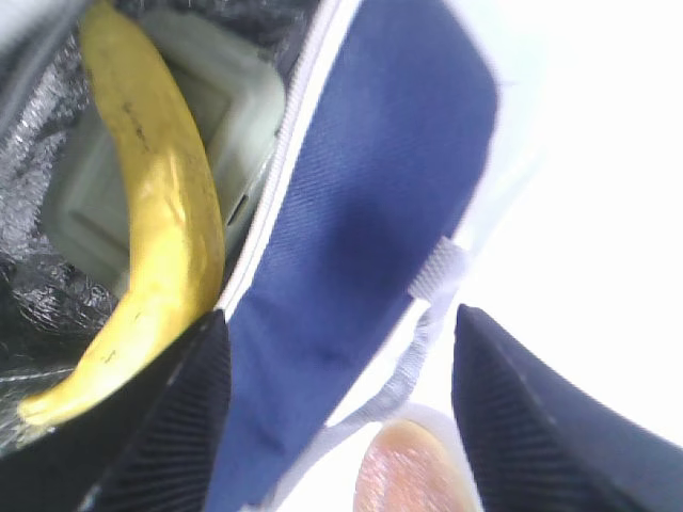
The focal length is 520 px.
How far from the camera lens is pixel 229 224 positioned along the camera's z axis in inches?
10.64

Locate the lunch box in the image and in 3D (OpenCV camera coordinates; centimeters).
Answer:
(220, 112), at (-6.2, -6.2, 26.4)

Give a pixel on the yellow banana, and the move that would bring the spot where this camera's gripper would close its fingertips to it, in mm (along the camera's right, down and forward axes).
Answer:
[160, 213], offset (-77, -35, 104)

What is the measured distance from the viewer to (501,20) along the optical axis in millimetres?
290

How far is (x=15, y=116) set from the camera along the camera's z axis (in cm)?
29.5

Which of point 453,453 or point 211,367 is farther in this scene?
point 453,453

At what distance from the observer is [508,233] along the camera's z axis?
0.291m

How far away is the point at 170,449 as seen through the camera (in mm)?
83

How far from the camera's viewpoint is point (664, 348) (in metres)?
0.270

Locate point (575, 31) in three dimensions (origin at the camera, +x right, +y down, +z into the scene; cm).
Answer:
(12.2, -10.9, 27.9)

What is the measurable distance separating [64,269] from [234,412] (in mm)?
193

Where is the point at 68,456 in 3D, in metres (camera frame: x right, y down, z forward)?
(-0.035, 0.028, 0.067)

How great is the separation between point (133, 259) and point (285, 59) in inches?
5.47

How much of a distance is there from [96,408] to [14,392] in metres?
0.209

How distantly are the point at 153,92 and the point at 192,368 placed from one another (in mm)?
181

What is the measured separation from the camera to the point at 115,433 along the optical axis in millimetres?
73

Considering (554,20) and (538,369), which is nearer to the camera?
(538,369)

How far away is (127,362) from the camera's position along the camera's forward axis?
0.724 feet
